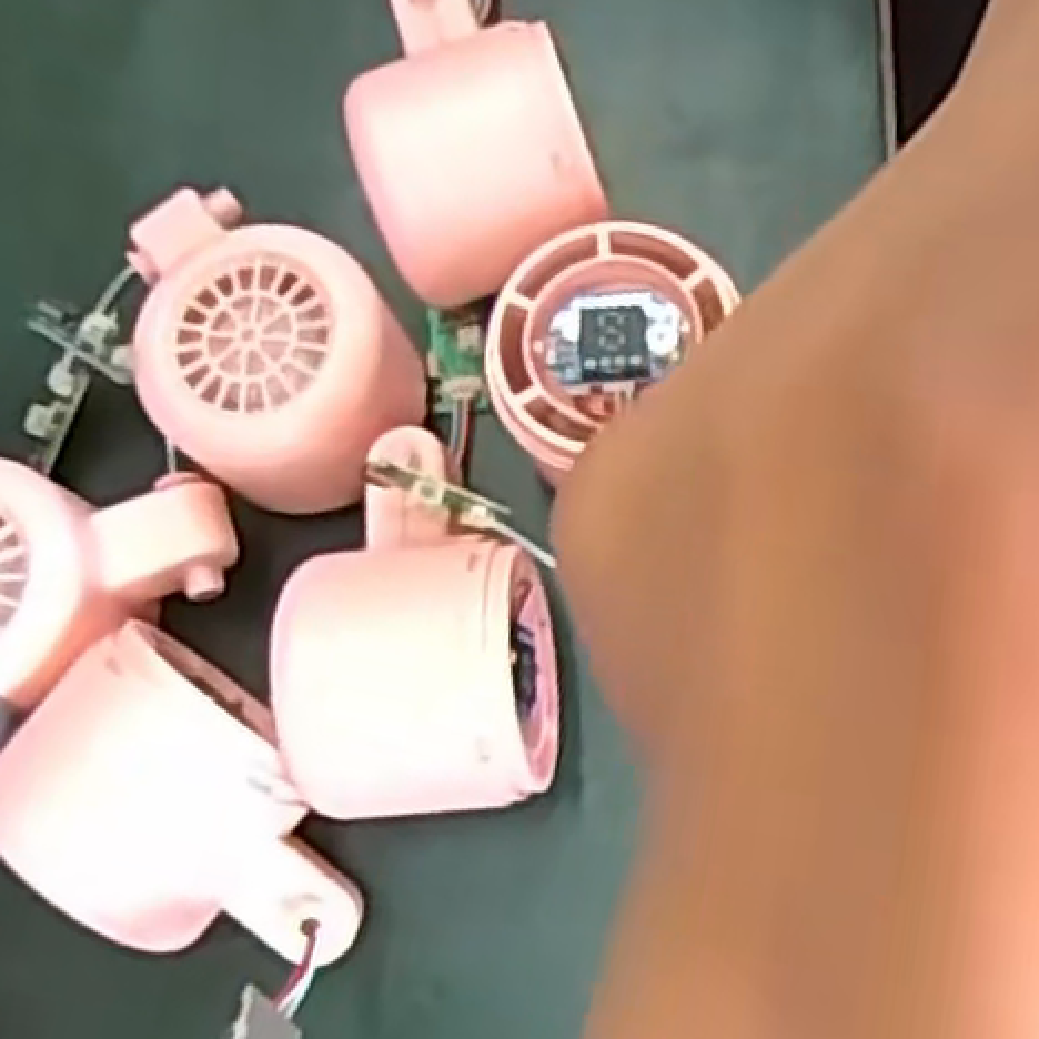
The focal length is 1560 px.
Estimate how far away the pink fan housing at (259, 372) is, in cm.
38.1
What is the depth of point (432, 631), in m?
0.325
